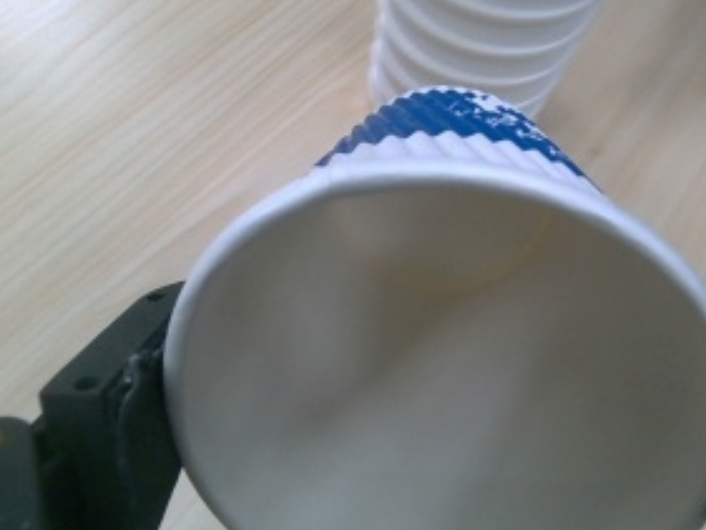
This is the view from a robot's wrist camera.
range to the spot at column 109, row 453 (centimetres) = 6.5
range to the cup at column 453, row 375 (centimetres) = 10.9
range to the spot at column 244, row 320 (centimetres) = 8.9
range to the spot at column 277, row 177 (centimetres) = 23.1
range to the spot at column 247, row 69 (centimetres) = 25.2
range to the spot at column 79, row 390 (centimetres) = 6.4
